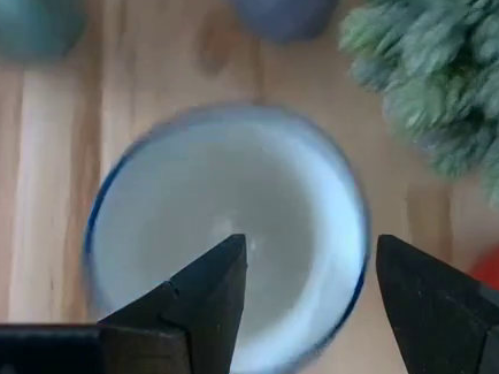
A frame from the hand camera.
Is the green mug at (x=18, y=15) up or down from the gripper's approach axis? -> Shift up.
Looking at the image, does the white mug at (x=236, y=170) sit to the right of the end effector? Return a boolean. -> false
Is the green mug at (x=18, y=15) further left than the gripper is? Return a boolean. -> true
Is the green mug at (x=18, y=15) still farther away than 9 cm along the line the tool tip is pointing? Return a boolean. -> false
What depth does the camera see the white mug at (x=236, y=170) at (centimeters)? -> 11.9 cm, roughly.
